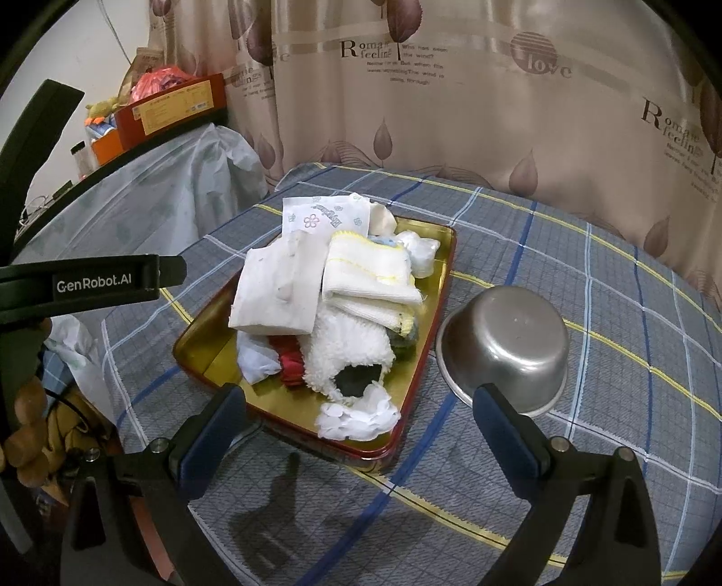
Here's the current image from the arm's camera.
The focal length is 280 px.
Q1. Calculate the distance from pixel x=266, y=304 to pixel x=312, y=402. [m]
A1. 0.081 meters.

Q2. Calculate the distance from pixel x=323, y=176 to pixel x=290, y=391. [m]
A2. 0.459 meters.

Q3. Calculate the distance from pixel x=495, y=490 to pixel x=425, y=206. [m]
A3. 0.379 meters.

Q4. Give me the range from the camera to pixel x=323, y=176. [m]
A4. 0.523 meters.

